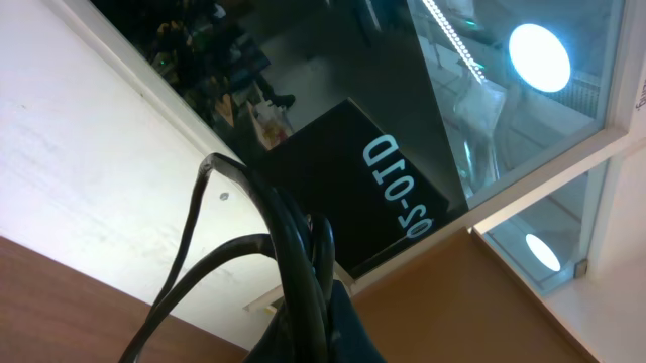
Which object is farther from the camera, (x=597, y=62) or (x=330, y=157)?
(x=597, y=62)

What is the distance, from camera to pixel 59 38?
1.423ft

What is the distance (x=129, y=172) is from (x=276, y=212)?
59.1 cm

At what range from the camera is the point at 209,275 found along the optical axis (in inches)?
30.65

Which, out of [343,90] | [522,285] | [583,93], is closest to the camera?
[343,90]

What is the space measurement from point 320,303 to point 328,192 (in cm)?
74.3

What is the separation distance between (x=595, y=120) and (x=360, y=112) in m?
0.793

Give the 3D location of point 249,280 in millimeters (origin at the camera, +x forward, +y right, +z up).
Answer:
(833, -188, -251)

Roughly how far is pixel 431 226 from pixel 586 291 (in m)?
1.248

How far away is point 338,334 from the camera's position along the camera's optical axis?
6.4cm

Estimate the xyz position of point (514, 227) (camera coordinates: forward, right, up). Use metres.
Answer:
(1.374, 0.805, -0.191)

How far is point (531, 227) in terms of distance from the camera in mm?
1408

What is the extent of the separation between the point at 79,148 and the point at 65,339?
1.089ft

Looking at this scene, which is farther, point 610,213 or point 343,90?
point 610,213

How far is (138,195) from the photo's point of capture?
1.972ft

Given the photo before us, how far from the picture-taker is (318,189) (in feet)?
2.606

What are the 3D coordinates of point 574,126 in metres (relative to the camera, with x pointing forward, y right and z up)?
(0.966, 0.749, 0.166)

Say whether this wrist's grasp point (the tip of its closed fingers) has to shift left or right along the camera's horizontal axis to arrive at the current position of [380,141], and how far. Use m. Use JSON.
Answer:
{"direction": "right", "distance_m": 0.132}

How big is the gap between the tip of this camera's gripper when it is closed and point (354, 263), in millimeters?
965

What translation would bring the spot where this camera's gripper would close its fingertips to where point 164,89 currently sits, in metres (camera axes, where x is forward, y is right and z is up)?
(0.443, -0.262, 0.187)

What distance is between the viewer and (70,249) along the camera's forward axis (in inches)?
24.46

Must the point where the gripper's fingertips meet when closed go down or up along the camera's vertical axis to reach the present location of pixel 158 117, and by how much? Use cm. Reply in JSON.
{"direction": "up", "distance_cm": 14.0}

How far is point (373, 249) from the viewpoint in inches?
39.88

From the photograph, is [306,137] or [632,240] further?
[632,240]

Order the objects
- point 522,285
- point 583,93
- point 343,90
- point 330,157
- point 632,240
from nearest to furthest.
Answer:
point 343,90 → point 330,157 → point 522,285 → point 583,93 → point 632,240

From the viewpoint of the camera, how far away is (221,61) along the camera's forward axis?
1.829ft

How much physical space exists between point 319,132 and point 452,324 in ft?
1.996
